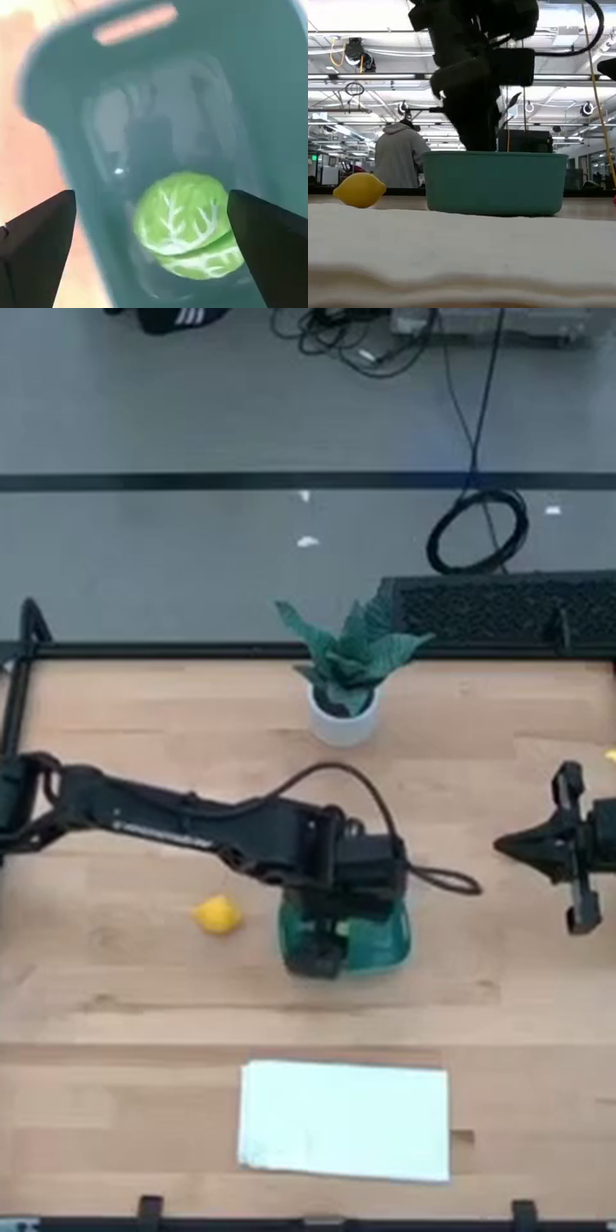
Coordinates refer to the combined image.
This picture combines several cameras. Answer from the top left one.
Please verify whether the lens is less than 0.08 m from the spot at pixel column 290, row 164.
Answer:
No.
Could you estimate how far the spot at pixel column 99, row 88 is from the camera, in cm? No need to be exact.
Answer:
About 15 cm.
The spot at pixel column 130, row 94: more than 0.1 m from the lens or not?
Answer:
Yes.
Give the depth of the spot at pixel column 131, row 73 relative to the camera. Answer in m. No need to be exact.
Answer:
About 0.15 m.
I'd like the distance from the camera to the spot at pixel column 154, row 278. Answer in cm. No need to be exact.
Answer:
About 16 cm.
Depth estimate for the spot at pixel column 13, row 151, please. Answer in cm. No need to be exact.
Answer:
About 15 cm.
